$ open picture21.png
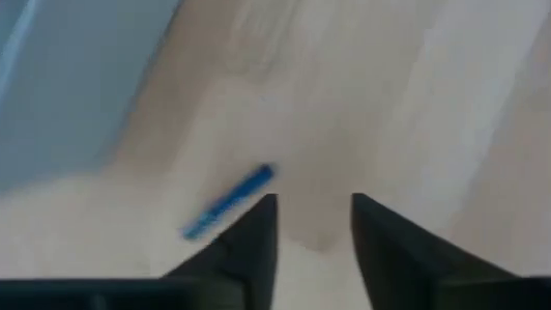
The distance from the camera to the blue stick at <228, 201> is seventeen centimetres.
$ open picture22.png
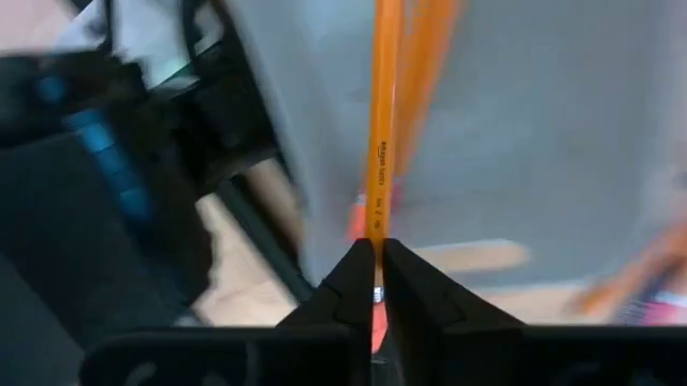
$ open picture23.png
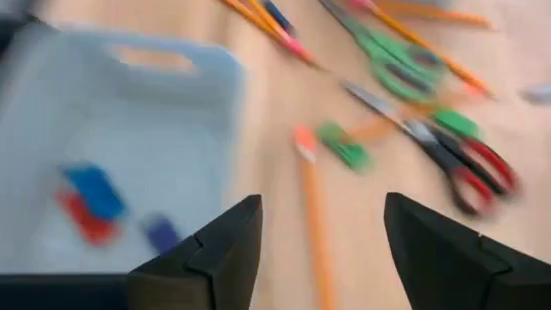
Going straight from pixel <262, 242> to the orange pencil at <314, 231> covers four centimetres.
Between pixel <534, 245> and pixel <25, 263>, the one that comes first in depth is pixel <25, 263>.
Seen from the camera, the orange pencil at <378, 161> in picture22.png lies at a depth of ten centimetres.
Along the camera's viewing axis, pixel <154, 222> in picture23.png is twenty-five centimetres out.
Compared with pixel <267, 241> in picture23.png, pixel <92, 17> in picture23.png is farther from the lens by six centimetres.
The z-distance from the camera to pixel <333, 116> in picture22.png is twenty-one centimetres.
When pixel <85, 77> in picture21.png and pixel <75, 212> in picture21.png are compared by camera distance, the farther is pixel <75, 212> in picture21.png.
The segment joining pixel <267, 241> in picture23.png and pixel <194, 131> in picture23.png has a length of eleven centimetres.
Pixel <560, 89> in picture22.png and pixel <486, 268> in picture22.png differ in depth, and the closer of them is pixel <560, 89> in picture22.png.
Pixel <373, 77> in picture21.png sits sixteen centimetres from the camera.
